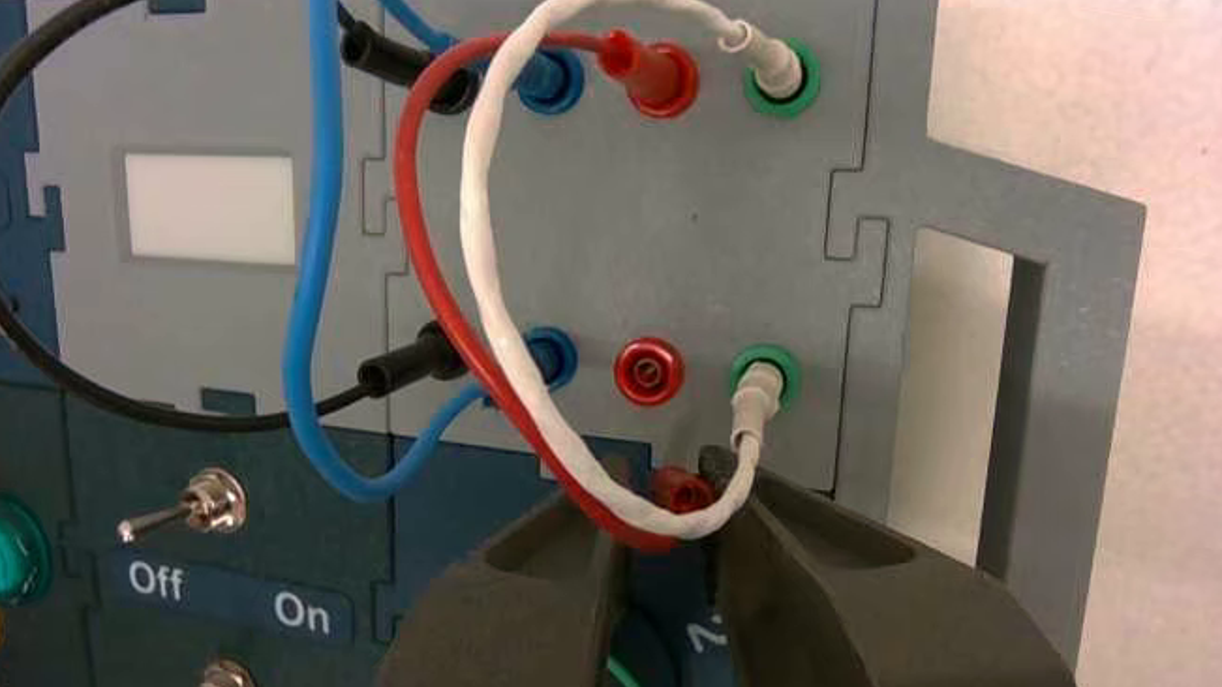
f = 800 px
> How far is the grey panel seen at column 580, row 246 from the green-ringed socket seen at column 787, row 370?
Approx. 48 mm.
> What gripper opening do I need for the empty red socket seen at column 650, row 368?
Approx. 14 mm.
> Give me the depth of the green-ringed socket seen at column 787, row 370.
Approx. 154 mm.
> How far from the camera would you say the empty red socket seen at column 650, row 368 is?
Approx. 162 mm.
